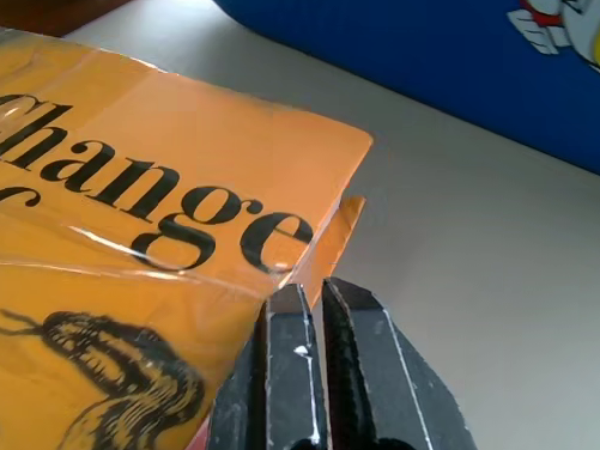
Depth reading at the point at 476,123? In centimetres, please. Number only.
23.7
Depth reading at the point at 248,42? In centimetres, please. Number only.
27.5
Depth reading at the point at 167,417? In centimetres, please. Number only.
8.7
